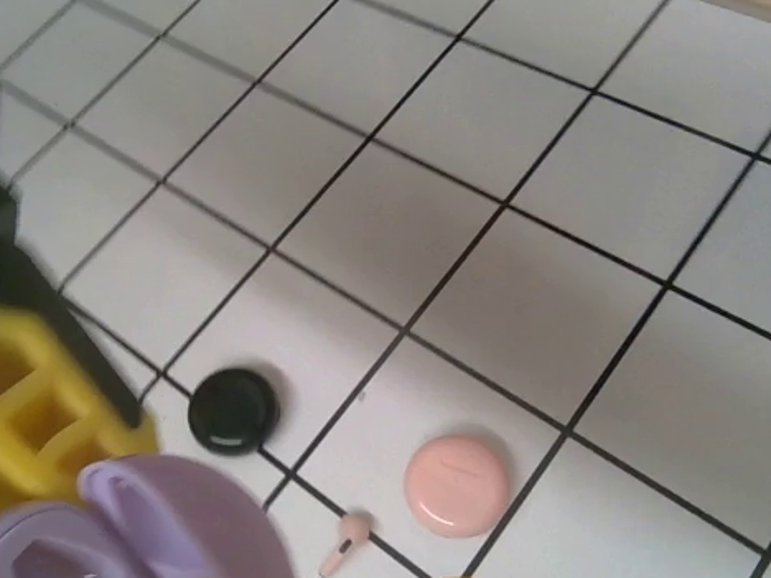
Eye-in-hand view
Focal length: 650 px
Estimate depth: the pink earbud @ (346, 544). Use meters.
=> roughly 0.310 metres
For my lab report, what is the width of the pink case @ (457, 483)? Use meters.
=> roughly 0.050 metres
Report the depth value at the pink case @ (457, 483). Use meters.
=> roughly 0.304 metres
